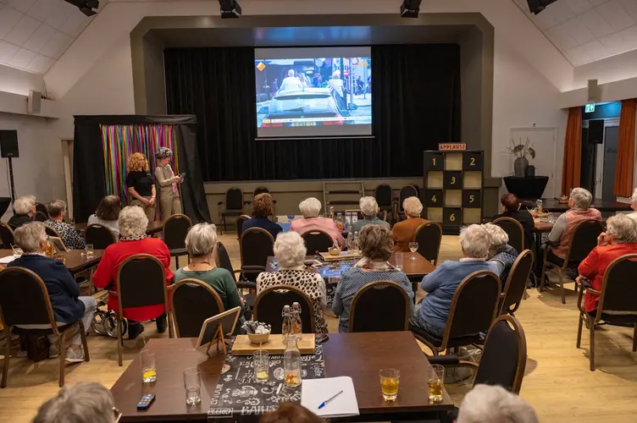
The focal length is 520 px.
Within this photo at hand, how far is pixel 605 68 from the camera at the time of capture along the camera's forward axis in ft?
29.1

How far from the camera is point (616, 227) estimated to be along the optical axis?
405cm

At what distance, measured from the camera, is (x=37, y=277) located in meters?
3.55

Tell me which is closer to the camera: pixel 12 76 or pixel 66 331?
pixel 66 331

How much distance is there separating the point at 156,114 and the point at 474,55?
6.47 m

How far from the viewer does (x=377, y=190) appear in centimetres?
1066

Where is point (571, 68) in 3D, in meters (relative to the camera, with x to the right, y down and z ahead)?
(4.89, -2.76, 10.04)

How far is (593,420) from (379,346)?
1.72 m

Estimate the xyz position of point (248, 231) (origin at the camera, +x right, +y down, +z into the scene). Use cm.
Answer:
(-70, 20, 521)

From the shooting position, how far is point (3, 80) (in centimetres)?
841

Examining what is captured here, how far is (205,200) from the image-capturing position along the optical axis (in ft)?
33.3

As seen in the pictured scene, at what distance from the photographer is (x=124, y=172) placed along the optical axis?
9.16 metres

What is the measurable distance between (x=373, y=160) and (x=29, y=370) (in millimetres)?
9318

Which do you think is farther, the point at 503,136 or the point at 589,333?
the point at 503,136

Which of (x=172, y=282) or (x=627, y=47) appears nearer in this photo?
(x=172, y=282)

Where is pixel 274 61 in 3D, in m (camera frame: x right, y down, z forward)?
(-0.97, -3.26, 11.27)

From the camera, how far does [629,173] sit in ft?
26.8

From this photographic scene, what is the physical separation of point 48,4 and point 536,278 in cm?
830

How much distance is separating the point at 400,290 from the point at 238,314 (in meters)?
0.99

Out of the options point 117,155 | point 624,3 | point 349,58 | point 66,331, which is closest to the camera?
point 66,331

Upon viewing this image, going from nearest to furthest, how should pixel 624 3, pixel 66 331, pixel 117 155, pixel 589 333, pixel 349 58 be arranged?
1. pixel 66 331
2. pixel 589 333
3. pixel 624 3
4. pixel 117 155
5. pixel 349 58

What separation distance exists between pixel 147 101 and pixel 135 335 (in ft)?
20.9

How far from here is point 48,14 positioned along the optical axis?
8.48m
